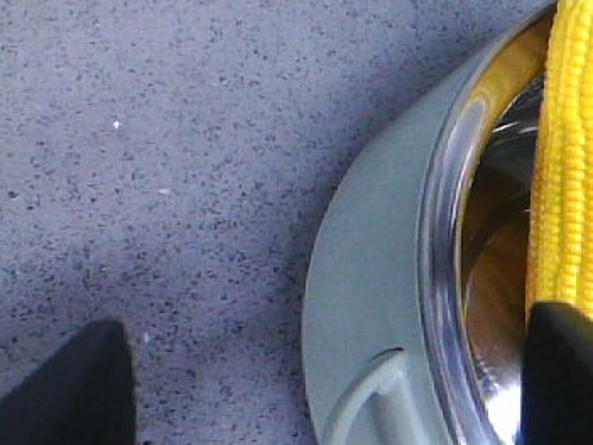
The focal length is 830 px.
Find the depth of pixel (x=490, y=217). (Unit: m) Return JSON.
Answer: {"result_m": 0.353}
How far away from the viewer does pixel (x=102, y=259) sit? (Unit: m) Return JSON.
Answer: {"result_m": 0.350}
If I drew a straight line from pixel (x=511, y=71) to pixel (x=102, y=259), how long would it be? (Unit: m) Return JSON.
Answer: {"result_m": 0.183}
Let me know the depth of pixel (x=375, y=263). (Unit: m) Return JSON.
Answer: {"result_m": 0.264}
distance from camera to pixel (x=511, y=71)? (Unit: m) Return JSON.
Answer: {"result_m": 0.269}
